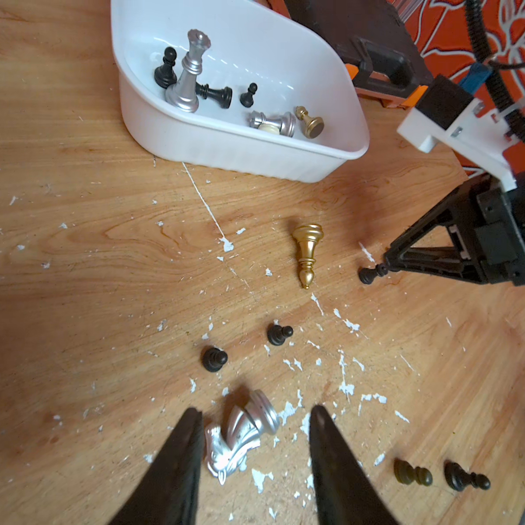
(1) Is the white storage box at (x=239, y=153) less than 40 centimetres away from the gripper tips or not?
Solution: Yes.
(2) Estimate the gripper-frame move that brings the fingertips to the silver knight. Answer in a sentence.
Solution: Travel 0.9 centimetres left, 9.4 centimetres down and 5.7 centimetres forward.
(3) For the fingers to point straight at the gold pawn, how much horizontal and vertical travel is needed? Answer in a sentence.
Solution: Move 6.7 centimetres right and 6.0 centimetres up to align with the gold pawn.
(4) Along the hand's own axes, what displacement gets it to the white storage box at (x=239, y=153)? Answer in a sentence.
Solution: Measured from the fingertips in the tool frame, the white storage box at (x=239, y=153) lies 1.2 centimetres left, 4.6 centimetres up and 20.0 centimetres forward.
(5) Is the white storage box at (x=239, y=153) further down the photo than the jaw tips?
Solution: No.
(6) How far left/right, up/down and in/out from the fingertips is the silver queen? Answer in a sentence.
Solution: The move is 5.4 centimetres left, 10.4 centimetres up and 22.4 centimetres forward.
